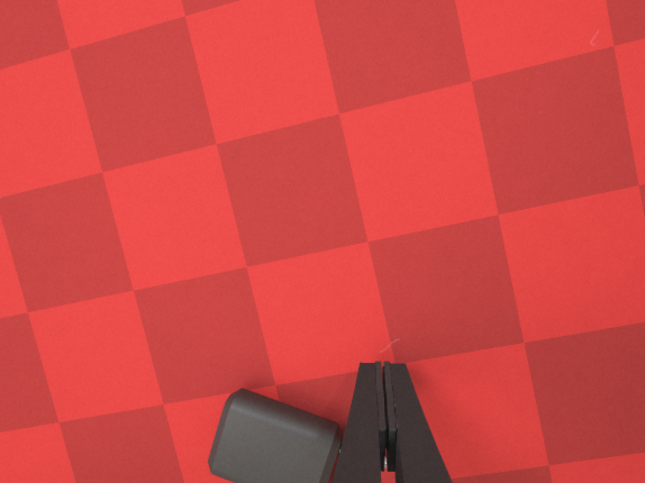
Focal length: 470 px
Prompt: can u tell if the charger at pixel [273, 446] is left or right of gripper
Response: Left

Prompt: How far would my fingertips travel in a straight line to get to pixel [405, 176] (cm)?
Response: ~7.2 cm

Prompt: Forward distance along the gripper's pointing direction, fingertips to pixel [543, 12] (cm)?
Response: ~1.9 cm

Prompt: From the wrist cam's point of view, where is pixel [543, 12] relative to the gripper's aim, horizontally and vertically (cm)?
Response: 5.2 cm to the right, 12.3 cm up

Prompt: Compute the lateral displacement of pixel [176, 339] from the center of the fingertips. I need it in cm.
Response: 7.8 cm to the left

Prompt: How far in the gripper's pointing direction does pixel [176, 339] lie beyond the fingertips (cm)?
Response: ~1.5 cm

